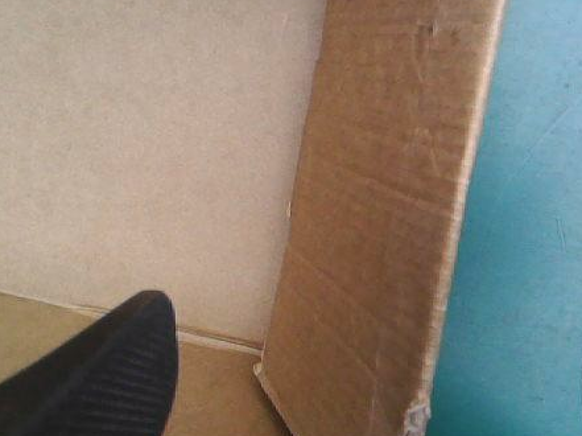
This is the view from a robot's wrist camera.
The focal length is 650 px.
(1) Under 3.4 inches from my fingertips to the box near (383, 186)? Return JSON.
Solution: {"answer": true}
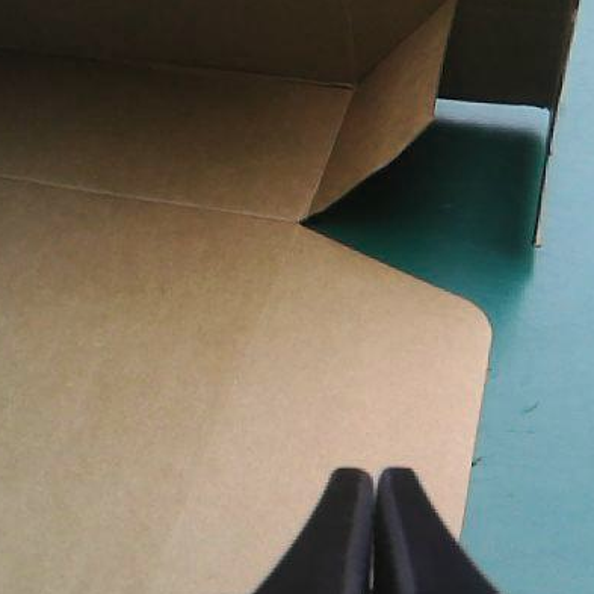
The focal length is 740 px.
(2) Under 6 inches from my fingertips to the box near (111, 377)? Return JSON.
Solution: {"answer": false}
